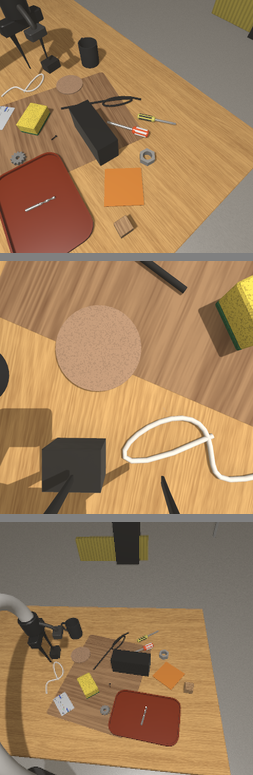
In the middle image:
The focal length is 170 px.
Seen from the camera, the block @ <75, 462> lies at a depth of 148 millimetres.
The coaster @ <98, 348> appears at a camera distance of 178 millimetres.
Judging by eye, the surface at <148, 352> is 181 millimetres from the camera.
The surface at <29, 332> appears at a camera distance of 183 millimetres.
From the lens, the surface at <222, 481> is about 182 millimetres away.
The camera is separated from the surface at <174, 276> by 180 millimetres.
The estimated depth of the surface at <135, 301> from the camera is 181 millimetres.
